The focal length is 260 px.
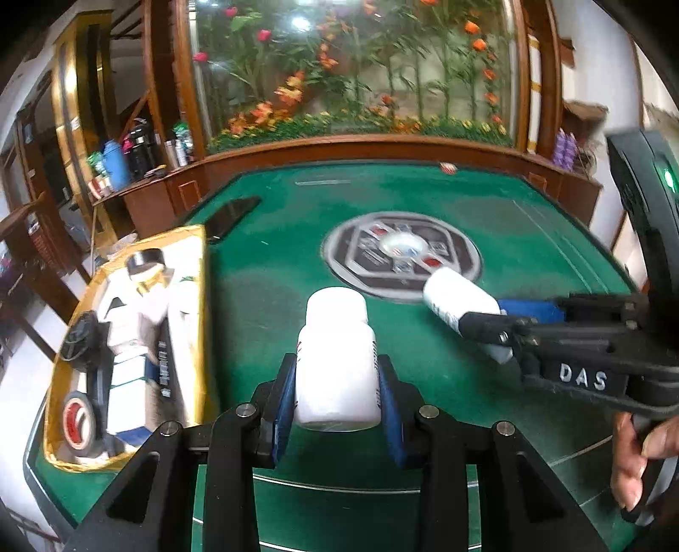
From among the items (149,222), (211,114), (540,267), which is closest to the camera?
(540,267)

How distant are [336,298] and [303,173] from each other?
1.812ft

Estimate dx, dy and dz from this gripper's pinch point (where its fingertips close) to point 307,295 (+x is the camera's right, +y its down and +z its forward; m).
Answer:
(-0.027, -0.032, 0.123)

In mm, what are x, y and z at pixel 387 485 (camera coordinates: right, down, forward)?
(31, 114, 121)

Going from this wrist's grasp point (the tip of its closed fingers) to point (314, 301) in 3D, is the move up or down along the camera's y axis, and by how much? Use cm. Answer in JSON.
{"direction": "up", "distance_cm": 3.1}

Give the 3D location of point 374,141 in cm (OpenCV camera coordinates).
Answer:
(18.1, -70.9, 106.1)

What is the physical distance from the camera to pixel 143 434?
12.1 cm

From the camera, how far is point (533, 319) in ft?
0.352

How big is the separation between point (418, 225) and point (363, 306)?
0.868 ft

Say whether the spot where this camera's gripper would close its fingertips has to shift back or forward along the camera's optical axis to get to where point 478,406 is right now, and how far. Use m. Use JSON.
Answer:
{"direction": "forward", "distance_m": 0.021}

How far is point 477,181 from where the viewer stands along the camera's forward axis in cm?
50.3

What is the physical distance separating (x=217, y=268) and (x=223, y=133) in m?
1.302

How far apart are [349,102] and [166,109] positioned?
1079mm

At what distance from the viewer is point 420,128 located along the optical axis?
106.5cm

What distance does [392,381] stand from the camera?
0.093 metres

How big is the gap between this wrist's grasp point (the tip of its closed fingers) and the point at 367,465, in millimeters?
73

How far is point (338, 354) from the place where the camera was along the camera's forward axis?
10.0 centimetres

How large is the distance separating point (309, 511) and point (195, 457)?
9.6 cm

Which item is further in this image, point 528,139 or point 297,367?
point 528,139

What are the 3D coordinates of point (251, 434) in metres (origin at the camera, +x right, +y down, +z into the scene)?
(-0.026, 0.043, 0.068)

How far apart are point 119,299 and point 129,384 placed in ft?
0.537

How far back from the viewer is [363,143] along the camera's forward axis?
1.098 metres

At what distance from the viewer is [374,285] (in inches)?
10.14

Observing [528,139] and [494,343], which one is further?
[528,139]

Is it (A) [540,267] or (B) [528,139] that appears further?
(B) [528,139]

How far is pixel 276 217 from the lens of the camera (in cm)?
40.0

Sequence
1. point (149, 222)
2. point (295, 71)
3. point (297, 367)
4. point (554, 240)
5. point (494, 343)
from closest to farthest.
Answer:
point (297, 367) → point (494, 343) → point (554, 240) → point (295, 71) → point (149, 222)
